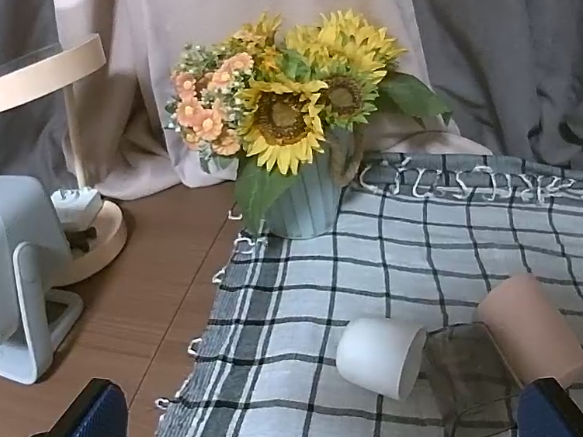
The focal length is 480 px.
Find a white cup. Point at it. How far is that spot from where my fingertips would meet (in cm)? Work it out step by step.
Where the fingertips would meet: pixel (321, 370), depth: about 13.1 cm
White cup: pixel (379, 357), depth: about 38.9 cm
Ahead = object depth - fingertip depth = 38.9 - 13.1 = 25.8 cm
Right of the fingertips: about 4.8 cm
Down from the fingertips: about 5.8 cm
Total distance = sqrt(ahead^2 + right^2 + down^2) = sqrt(25.8^2 + 4.8^2 + 5.8^2) = 26.9 cm
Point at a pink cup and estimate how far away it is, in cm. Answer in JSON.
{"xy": [534, 338], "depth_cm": 39.2}
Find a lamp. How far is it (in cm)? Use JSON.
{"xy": [46, 81], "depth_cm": 42.8}
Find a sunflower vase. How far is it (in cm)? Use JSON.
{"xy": [301, 202], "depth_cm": 58.3}
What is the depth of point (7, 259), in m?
0.385
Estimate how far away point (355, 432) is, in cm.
39.0
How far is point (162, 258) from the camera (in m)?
0.612
